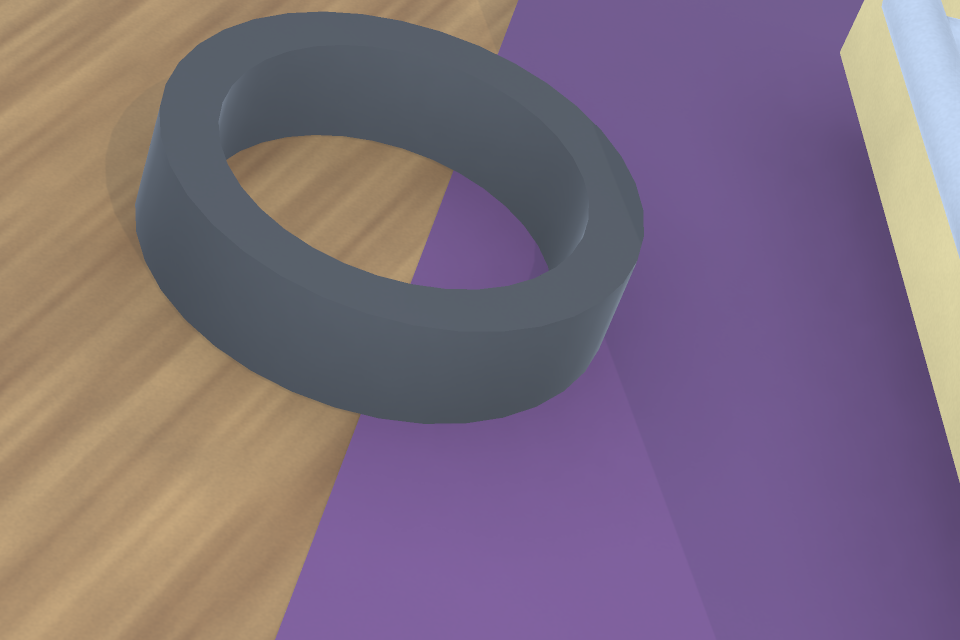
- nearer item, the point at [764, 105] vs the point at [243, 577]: The point at [243, 577]
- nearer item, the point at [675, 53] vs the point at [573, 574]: The point at [573, 574]
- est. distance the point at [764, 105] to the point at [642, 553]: 17 cm
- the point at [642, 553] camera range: 44 cm
